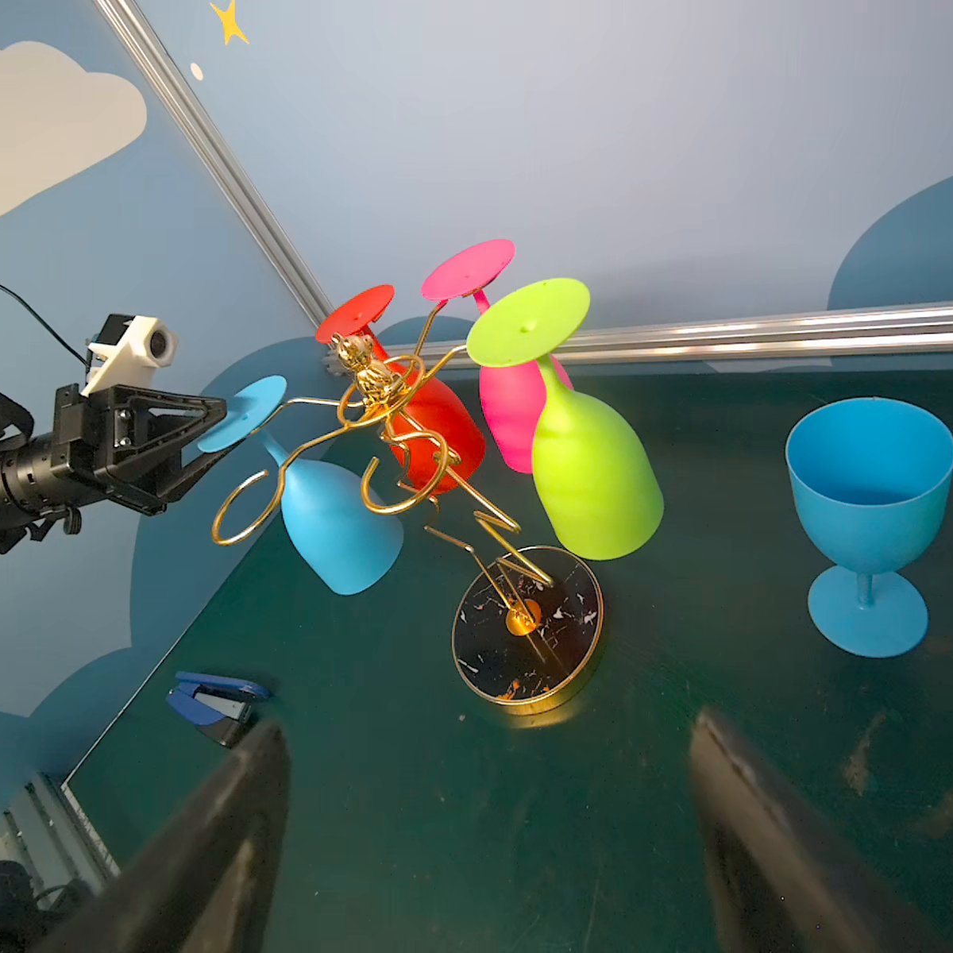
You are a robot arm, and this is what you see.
Length of the blue cup located at 867,451?

183 millimetres

What depth would a depth sensor at the camera report for the blue cup located at 867,451?

357 millimetres

